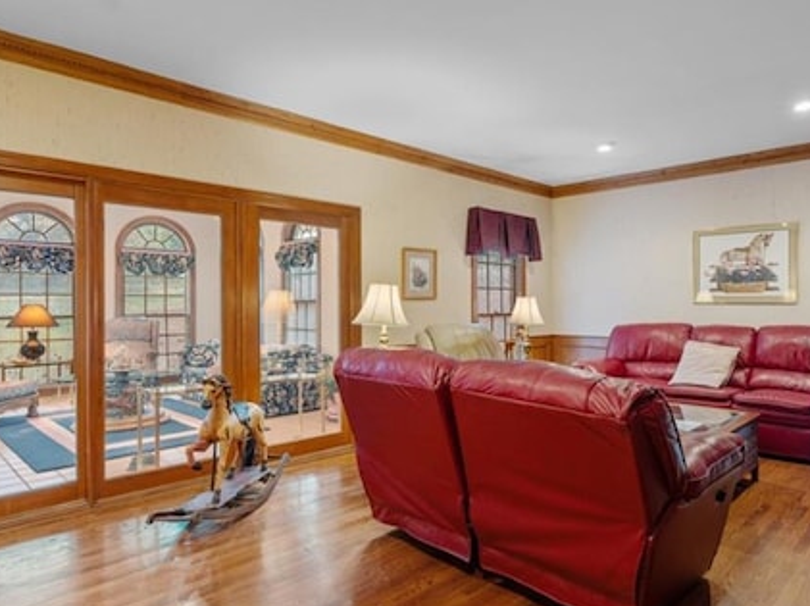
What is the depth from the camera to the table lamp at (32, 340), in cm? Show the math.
Edge pixels: (32, 302), (32, 362)
Physical span parallel to the image plane ≈ 34.2 cm
Apparent span = 362 − 302 = 60 px
Focal length ≈ 560 px
Depth = focal length × physical span / apparent span = 560 × 34.2 / 60 = 319.2 cm
